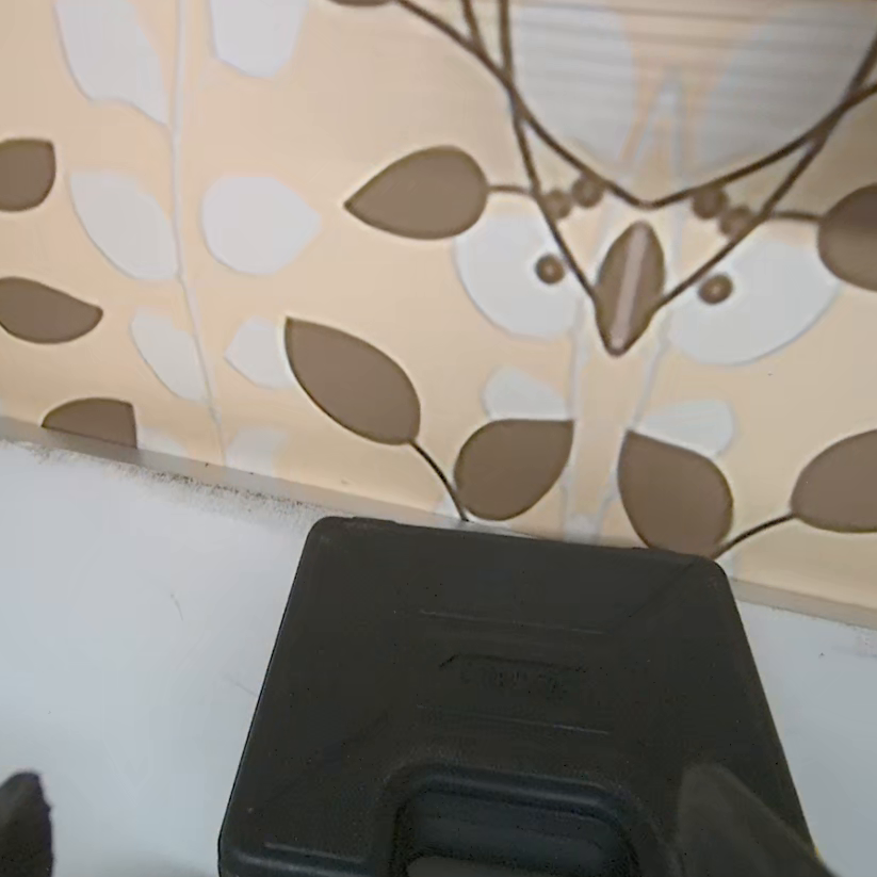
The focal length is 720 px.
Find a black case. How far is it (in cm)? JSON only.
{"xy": [501, 683], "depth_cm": 32.7}
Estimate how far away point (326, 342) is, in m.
0.481
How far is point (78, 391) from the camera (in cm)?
58.0
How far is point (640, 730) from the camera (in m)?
0.306
